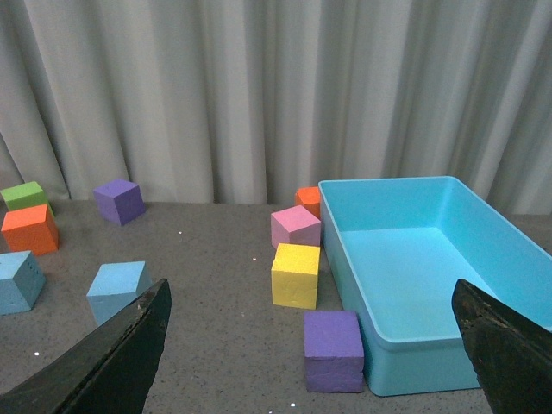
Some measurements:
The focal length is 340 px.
**How far from the camera would you say the spot at (107,200) is?**
627 mm

**How far from the camera would you say the spot at (47,241) is?**
565 mm

**How far from the camera would you say the spot at (520,222) is?**
641 mm

**How far from the camera would you say the spot at (369,153) is?**
667 mm

**How far from the camera would you say the spot at (312,239) is?**
543 mm

**How far from the camera would you say the spot at (338,107) is?**
672 mm

**Say the depth of the spot at (334,172).**
743 mm

